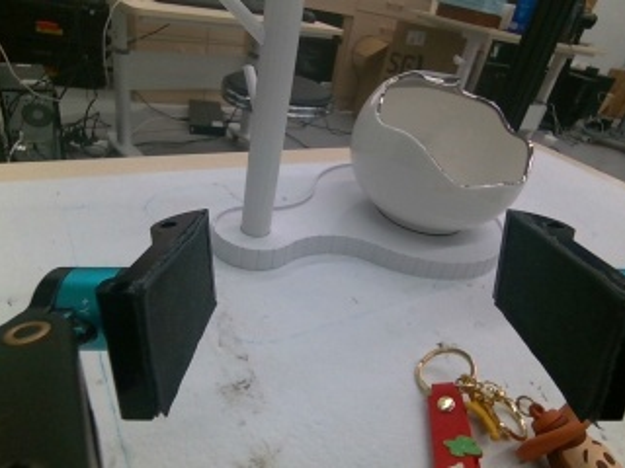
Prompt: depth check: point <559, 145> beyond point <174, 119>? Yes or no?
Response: Yes.

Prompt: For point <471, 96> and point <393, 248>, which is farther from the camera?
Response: point <471, 96>

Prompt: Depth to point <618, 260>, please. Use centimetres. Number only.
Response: 38.7

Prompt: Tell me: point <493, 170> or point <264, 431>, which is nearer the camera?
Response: point <264, 431>

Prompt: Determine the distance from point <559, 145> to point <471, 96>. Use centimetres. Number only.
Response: 343.4

